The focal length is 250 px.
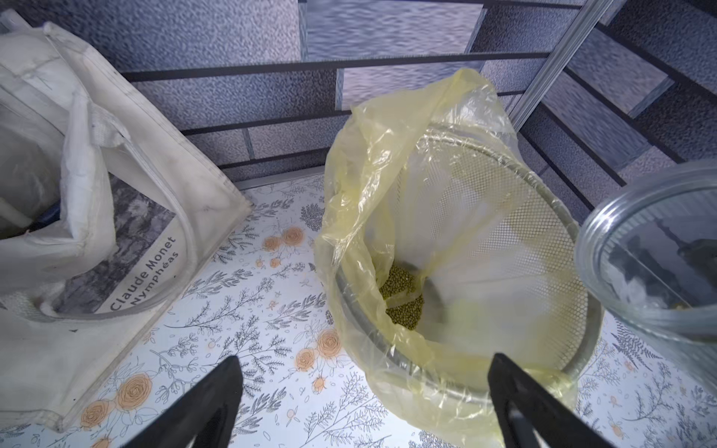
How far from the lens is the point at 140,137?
1.034ft

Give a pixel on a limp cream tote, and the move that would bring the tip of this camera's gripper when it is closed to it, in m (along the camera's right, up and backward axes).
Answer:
(97,174), offset (-0.270, 0.096, -0.160)

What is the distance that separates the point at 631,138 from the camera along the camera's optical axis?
555 mm

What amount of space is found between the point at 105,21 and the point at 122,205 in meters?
0.20

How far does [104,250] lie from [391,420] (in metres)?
0.40

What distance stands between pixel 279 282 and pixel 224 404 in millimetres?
366

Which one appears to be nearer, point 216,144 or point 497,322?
point 497,322

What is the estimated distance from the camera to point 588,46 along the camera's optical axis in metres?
0.59

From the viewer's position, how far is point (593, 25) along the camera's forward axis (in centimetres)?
56.4

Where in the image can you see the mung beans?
[404, 314]

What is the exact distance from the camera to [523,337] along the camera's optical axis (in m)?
0.25

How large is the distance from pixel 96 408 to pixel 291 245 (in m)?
0.31

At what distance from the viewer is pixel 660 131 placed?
0.51 metres

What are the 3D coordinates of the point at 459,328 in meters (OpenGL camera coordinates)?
(0.138, -0.141, -0.359)

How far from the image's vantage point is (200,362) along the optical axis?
1.179 feet

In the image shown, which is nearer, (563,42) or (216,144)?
(216,144)

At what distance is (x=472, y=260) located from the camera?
1.142 feet

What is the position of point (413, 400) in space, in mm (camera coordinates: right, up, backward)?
(32, -103, -155)

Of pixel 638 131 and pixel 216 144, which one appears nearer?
pixel 216 144
